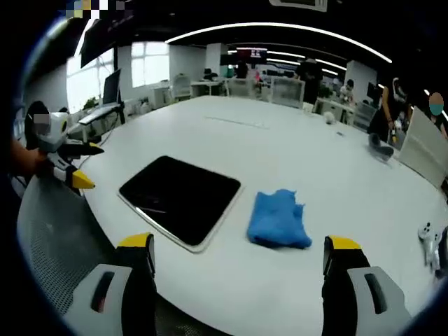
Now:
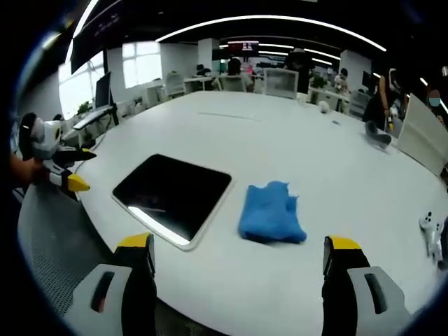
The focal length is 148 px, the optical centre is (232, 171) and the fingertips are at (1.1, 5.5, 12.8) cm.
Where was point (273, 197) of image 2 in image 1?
[281, 204]
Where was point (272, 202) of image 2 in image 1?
[279, 209]
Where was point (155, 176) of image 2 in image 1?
[163, 177]
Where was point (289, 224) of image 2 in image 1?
[295, 230]
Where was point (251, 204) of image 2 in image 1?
[260, 210]
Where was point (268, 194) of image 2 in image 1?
[276, 202]
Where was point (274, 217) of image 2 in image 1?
[282, 223]
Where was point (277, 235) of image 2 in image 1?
[284, 241]
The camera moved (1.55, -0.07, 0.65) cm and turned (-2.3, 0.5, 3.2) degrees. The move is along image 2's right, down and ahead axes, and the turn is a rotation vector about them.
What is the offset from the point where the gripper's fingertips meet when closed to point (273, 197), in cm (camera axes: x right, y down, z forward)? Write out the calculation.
Same point in image 1: (281, 204)
Lens distortion: small
Corrected for the turn = (281, 204) rotated by (2.3, -0.5, -3.2) degrees = (281, 195)
Shift in x = 281 - 273 = 8 px, too small to triangulate
Depth: about 21.7 cm
Right of the camera: about 6.3 cm
Down from the camera: about 4.1 cm
Offset = (right, down, depth) - fingertips = (6.3, 4.1, 21.7) - (1.1, 5.5, 12.8) = (5.2, -1.4, 8.9) cm
Is that point where the fingertips would close? no
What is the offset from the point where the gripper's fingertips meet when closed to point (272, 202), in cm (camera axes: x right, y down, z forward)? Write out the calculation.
Same point in image 1: (279, 209)
Lens distortion: small
Corrected for the turn = (279, 209) rotated by (2.3, -0.5, -3.2) degrees = (279, 200)
Shift in x = 279 - 272 = 7 px, too small to triangulate
Depth: about 21.0 cm
Right of the camera: about 5.9 cm
Down from the camera: about 4.7 cm
Offset = (right, down, depth) - fingertips = (5.9, 4.7, 21.0) - (1.1, 5.5, 12.8) = (4.8, -0.8, 8.2) cm
Is that point where the fingertips would close? no
